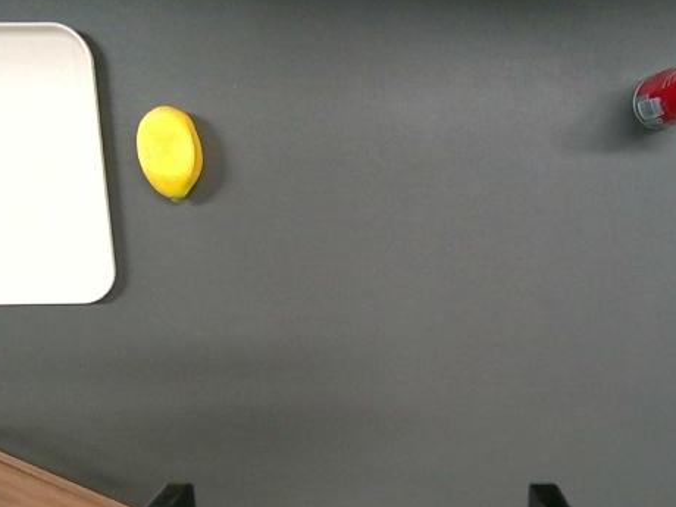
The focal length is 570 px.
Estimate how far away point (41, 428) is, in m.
0.614
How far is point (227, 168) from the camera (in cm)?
56.8
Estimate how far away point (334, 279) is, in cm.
59.3
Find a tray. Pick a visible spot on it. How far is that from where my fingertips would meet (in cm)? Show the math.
Where the fingertips would meet: pixel (356, 494), depth ~ 15.5 cm
Tray: pixel (11, 188), depth ~ 56.5 cm
Ahead = object depth - fingertip depth = 56.5 - 15.5 = 41.0 cm
Right of the fingertips ~ -37.4 cm
Down from the fingertips ~ -16.6 cm
Total distance = sqrt(ahead**2 + right**2 + down**2) = sqrt(41.0**2 + (-37.4)**2 + (-16.6)**2) = 57.9 cm
